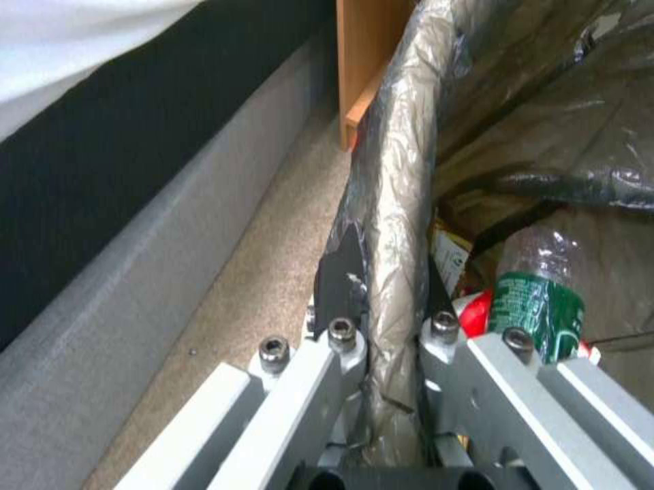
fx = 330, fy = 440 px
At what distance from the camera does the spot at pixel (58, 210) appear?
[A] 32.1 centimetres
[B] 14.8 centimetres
[A] 32.1 centimetres
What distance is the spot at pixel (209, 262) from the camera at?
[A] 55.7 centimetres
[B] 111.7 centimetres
[A] 55.7 centimetres
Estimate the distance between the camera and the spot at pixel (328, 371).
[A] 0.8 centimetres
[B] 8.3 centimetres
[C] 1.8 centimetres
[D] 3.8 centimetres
[B] 8.3 centimetres
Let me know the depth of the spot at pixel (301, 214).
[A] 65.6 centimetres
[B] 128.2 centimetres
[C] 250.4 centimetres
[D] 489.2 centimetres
[A] 65.6 centimetres
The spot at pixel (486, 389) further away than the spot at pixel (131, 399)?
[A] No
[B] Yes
[A] No
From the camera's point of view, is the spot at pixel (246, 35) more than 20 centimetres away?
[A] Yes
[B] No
[A] Yes
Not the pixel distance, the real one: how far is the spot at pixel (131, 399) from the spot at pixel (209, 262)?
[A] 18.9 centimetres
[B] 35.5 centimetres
[A] 18.9 centimetres
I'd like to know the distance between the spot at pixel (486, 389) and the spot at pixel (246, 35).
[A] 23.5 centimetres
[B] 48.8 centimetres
[B] 48.8 centimetres
